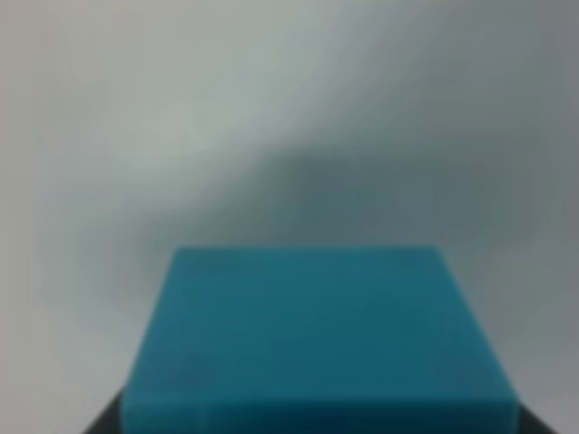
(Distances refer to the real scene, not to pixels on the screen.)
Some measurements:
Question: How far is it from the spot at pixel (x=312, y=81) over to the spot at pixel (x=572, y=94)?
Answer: Around 46 millimeters.

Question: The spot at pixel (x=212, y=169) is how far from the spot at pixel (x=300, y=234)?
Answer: Around 21 millimeters.

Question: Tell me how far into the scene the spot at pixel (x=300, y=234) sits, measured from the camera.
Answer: Around 144 millimeters.

